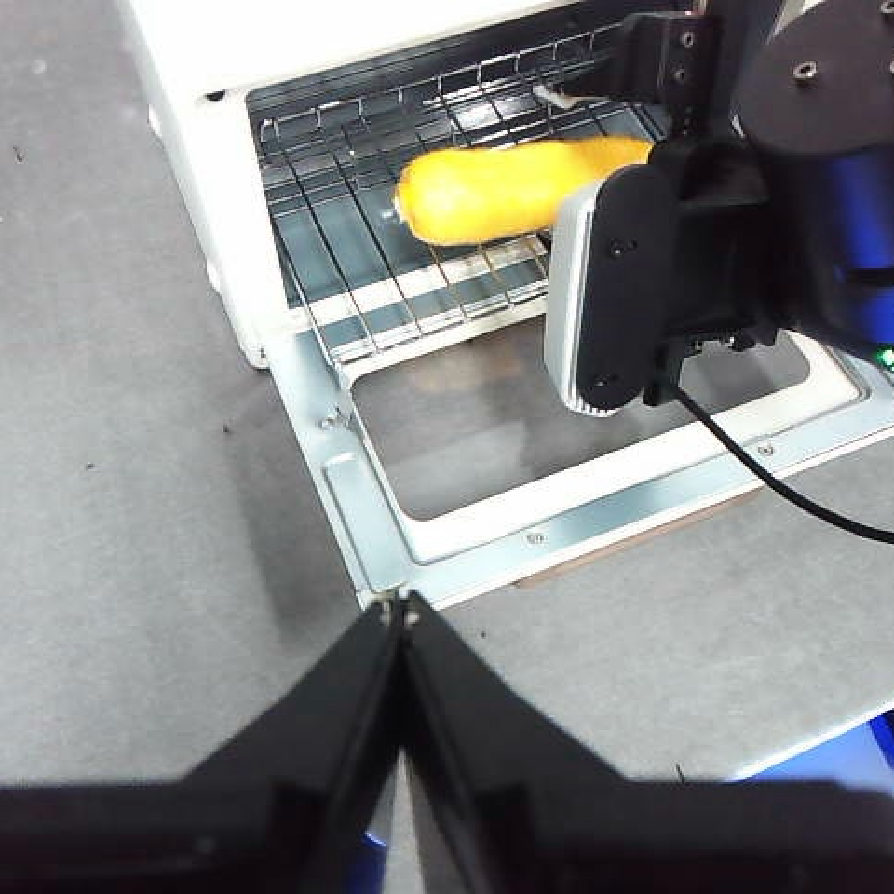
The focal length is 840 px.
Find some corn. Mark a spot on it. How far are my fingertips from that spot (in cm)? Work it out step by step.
Where the fingertips would meet: pixel (406, 651), depth ≈ 12.3 cm
Corn: pixel (507, 187), depth ≈ 39.0 cm
Ahead = object depth - fingertip depth = 39.0 - 12.3 = 26.7 cm
Right of the fingertips ≈ 4.9 cm
Down from the fingertips ≈ -15.0 cm
Total distance = √(ahead² + right² + down²) = √(26.7² + 4.9² + (-15.0)²) = 31.0 cm
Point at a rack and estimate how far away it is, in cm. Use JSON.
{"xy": [349, 243], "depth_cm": 45.0}
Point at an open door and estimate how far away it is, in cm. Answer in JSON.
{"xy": [405, 524], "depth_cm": 38.5}
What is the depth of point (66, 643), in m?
0.405
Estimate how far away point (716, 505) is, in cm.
43.2
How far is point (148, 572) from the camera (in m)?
0.421
